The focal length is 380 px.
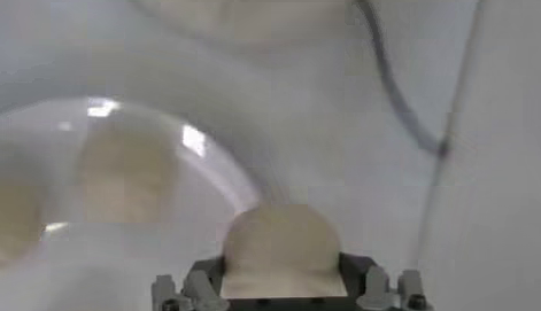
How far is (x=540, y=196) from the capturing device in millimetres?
474

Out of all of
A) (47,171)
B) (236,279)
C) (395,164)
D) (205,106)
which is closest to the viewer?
(236,279)

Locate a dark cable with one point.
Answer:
(397,92)

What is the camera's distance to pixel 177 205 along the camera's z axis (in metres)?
0.354

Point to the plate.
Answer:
[208,171]

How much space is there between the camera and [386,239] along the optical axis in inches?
16.26

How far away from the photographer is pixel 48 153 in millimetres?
323

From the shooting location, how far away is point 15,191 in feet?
1.018

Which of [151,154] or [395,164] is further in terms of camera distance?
[395,164]

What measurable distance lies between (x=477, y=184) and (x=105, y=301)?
42.7 cm

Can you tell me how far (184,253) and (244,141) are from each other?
0.123 metres

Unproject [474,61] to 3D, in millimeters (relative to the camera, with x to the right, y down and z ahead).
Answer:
(250, -115, 467)

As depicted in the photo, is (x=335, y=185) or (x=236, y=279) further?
(x=335, y=185)

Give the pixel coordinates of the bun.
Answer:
[281,247]

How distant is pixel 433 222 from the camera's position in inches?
16.95

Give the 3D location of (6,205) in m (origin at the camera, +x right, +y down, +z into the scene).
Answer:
(-0.210, 0.040, 0.297)

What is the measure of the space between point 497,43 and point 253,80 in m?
0.321

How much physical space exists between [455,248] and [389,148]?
0.144m

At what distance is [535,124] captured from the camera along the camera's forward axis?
48.3cm

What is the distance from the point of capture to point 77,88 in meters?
0.349
